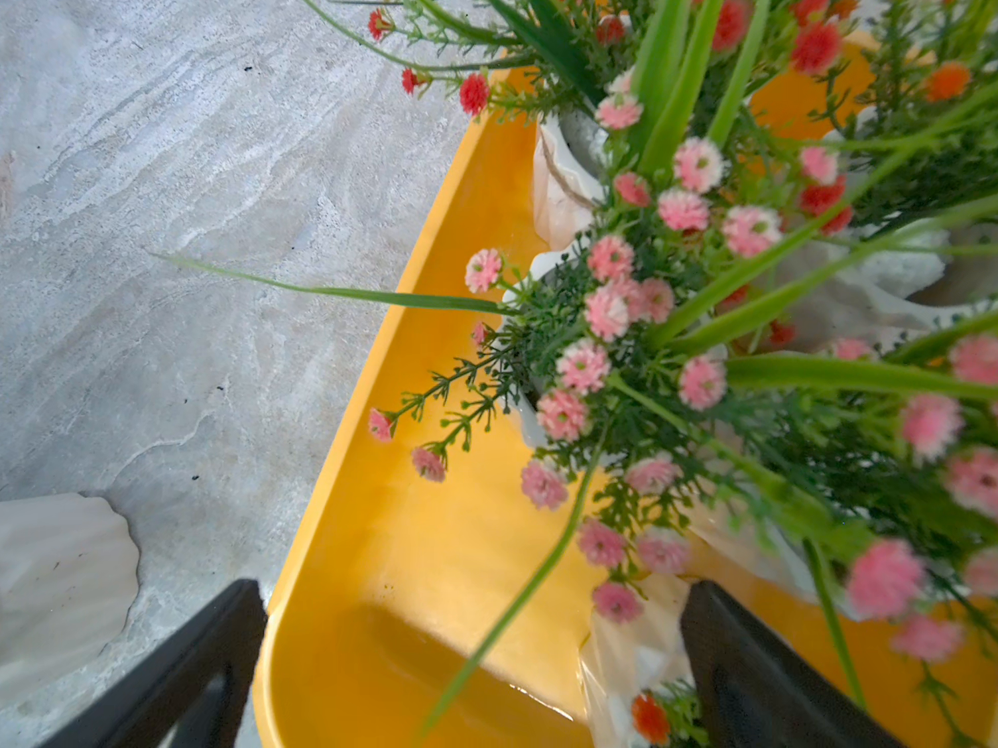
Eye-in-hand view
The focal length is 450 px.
> Where's the yellow-orange storage box near column 352, row 434 relative to the claw, left or right?
Left
> Are my fingertips within 43 mm of the pink-flowered pot near column 627, row 311?
Nope
> Along the approach axis only, how far from the fingertips to the yellow-orange storage box near column 352, row 434? Roughly is fine.
96 mm
